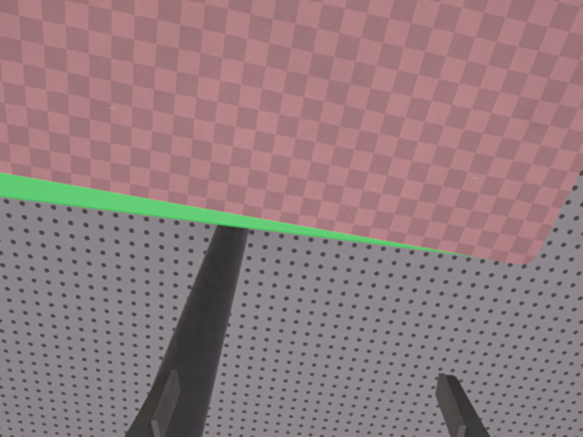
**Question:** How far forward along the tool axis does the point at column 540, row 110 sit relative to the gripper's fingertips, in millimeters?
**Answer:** Estimated 161 mm.

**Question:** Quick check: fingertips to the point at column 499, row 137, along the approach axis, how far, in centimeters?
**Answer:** Still 16 cm.

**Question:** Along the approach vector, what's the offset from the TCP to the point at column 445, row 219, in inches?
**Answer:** That'd be 6 in.

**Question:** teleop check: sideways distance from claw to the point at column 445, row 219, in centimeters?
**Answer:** Maybe 9 cm to the right.

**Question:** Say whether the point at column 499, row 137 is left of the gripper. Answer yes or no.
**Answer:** No

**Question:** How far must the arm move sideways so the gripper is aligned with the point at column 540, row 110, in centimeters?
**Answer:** Best guess: 13 cm to the right.

